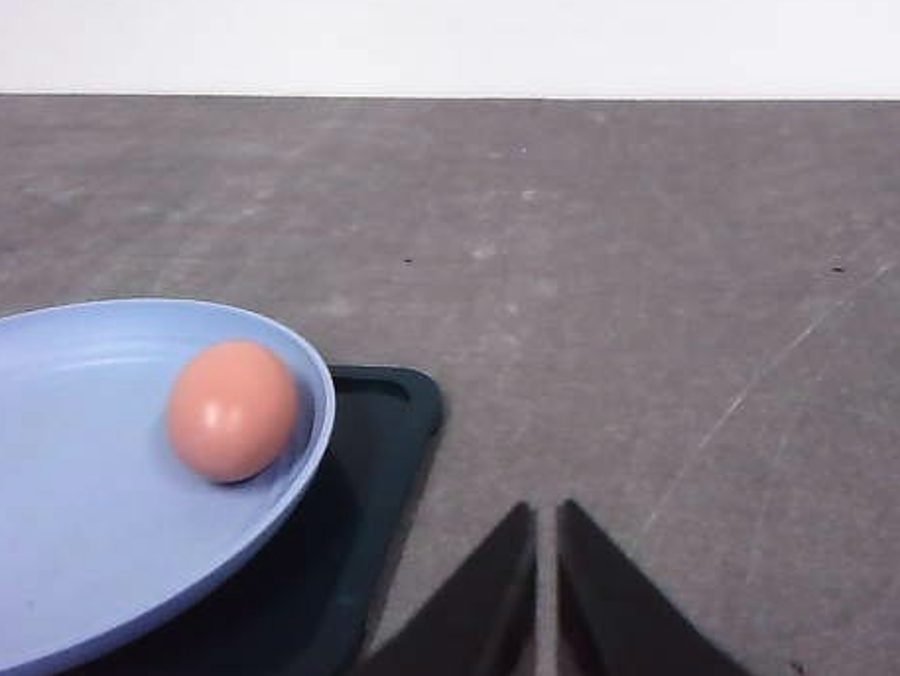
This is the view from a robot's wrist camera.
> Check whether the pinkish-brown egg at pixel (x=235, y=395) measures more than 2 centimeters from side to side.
Yes.
